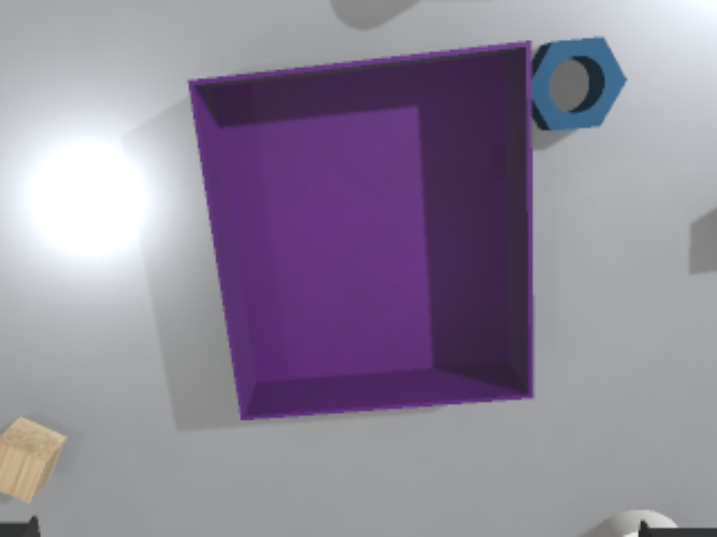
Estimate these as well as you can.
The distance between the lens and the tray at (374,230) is 346 mm.
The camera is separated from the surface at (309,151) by 336 mm.
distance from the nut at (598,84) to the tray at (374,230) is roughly 124 mm
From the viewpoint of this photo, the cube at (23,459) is 346 mm away.
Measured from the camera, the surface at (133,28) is 324 mm away.
